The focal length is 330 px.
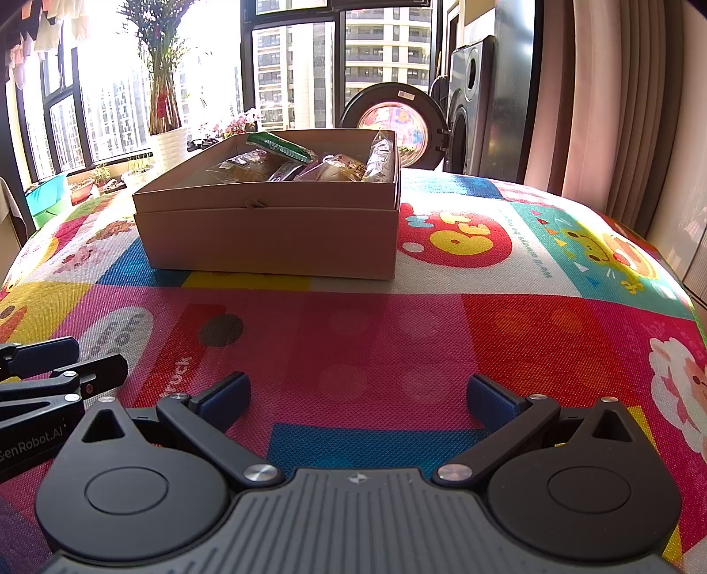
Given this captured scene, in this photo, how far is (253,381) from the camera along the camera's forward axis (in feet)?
0.518

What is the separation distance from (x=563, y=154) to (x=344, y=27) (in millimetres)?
1969

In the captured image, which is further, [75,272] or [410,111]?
[410,111]

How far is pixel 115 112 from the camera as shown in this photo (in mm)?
2087

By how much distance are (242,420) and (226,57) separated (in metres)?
2.663

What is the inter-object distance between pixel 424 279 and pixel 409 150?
1.391 metres

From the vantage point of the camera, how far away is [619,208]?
1.536 ft

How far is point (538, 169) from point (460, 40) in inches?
43.99

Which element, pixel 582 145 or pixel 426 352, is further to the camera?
pixel 582 145

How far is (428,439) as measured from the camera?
0.436 feet

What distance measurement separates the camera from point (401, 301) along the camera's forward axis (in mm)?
208

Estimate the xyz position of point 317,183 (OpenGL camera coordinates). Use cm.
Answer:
(-2.5, 6.7, -18.7)

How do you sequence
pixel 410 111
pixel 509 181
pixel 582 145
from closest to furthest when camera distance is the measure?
pixel 582 145 → pixel 509 181 → pixel 410 111

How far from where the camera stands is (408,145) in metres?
1.415

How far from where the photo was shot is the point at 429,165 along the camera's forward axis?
4.652 feet

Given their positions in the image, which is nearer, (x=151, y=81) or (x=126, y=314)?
(x=126, y=314)

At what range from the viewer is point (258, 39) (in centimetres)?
175.9

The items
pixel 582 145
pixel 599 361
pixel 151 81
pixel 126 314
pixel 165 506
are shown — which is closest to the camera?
pixel 165 506

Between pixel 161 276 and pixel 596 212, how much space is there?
1.883 feet

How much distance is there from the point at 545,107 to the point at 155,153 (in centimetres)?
236.7

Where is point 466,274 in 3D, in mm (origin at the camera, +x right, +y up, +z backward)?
(78, 17, -230)

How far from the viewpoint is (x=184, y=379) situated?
155mm

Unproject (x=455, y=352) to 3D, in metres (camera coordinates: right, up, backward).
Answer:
(0.053, -0.030, -0.173)
